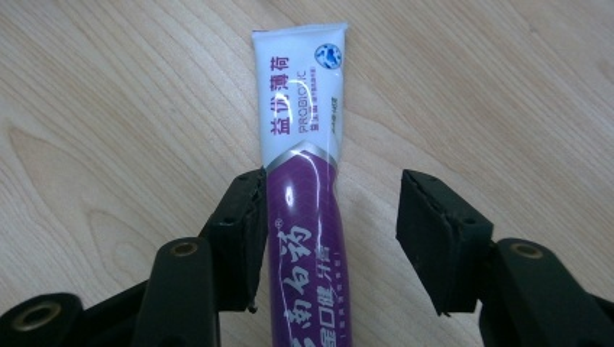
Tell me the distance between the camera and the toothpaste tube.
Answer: Roughly 123 mm
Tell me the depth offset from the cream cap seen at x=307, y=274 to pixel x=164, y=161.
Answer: Not in view
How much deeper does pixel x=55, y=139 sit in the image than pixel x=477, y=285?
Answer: Roughly 76 mm
